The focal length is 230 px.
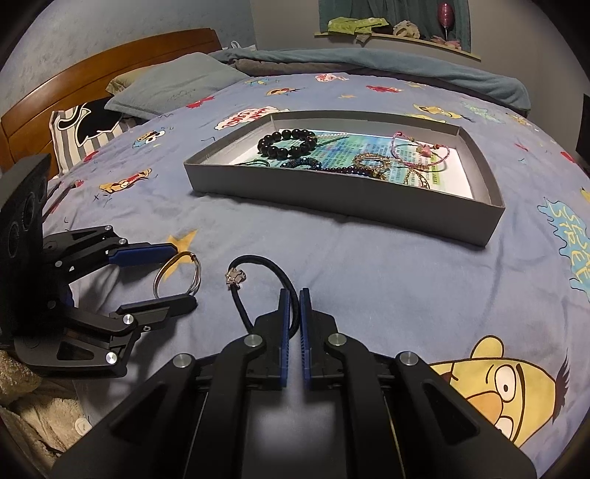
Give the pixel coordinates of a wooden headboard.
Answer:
(92, 81)

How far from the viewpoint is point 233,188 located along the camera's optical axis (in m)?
0.202

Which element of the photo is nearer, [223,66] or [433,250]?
[433,250]

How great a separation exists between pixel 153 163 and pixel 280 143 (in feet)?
0.806

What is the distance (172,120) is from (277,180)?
60.4 centimetres

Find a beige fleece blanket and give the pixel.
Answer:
[30, 416]

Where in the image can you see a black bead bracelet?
[288,142]

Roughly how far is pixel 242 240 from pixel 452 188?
19.4 cm

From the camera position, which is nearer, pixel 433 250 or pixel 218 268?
pixel 433 250

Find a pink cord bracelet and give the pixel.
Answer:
(420, 151)

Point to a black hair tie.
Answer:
(258, 280)

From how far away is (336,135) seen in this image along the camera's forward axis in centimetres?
28.7

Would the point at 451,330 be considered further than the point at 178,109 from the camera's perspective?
No

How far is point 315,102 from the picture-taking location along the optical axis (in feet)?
1.541

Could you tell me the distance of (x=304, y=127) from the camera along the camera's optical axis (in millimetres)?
317

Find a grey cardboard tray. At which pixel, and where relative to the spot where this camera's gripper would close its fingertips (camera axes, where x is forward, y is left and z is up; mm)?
(343, 199), offset (25, -35, 66)

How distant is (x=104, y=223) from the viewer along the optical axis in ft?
0.692

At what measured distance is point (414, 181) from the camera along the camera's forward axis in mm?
187

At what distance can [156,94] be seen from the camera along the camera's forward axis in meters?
0.651

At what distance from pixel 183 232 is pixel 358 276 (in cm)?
15.0

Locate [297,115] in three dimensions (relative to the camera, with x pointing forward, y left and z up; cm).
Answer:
(31.0, -0.8, 19.5)

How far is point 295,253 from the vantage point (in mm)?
147

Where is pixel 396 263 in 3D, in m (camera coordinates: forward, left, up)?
(0.124, -0.062, -0.013)
